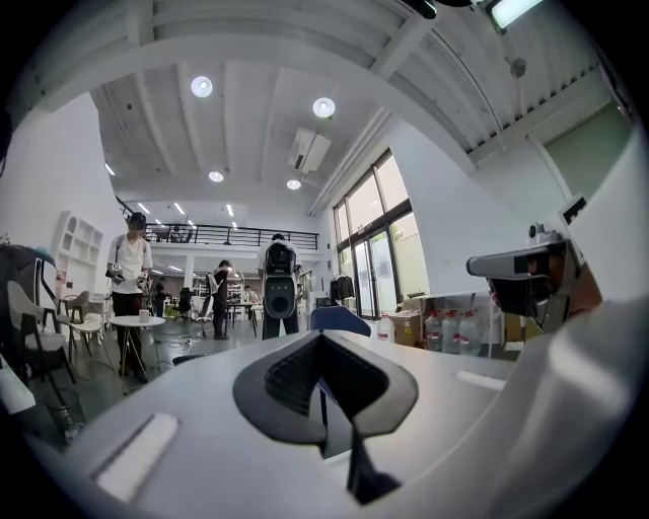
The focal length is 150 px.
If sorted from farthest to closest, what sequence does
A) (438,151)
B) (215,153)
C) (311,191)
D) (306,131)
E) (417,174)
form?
(311,191), (215,153), (306,131), (417,174), (438,151)

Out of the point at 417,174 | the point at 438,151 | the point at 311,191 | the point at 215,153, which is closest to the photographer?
the point at 438,151

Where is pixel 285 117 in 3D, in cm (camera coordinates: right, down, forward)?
(-112.2, -438.9, 373.8)

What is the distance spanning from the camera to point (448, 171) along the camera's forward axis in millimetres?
2002

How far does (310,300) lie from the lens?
6.57 meters

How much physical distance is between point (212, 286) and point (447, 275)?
434.3cm

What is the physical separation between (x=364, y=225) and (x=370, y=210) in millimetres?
514

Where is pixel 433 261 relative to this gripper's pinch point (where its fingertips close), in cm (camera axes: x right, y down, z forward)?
(198.3, 2.7, 224.6)

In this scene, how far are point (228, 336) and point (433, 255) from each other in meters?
4.44

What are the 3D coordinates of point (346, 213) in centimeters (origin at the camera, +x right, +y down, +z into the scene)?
(95.8, -165.8, 568.3)

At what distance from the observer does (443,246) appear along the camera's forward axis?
219.3cm

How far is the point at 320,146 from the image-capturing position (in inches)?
168.46

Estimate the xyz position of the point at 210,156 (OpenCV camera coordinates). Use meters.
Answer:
(-4.468, -4.042, 4.701)

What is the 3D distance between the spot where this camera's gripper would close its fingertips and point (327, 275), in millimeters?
6309

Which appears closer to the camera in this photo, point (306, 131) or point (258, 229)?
point (306, 131)

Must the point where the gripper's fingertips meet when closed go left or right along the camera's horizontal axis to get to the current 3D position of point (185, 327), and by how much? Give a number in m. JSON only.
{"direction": "left", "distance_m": 3.642}

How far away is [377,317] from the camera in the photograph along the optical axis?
3831 millimetres

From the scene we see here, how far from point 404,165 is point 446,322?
3.20 m

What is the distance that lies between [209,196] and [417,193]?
754.0 cm

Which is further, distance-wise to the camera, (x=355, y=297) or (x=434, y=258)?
(x=355, y=297)

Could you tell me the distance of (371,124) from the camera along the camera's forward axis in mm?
3429

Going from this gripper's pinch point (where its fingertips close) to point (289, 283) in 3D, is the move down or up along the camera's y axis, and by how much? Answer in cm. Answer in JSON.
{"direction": "down", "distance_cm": 21.9}

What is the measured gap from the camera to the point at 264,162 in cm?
542.2

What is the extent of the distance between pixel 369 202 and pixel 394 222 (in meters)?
1.32

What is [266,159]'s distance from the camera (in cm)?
530.9

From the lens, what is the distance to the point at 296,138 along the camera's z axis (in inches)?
156.44
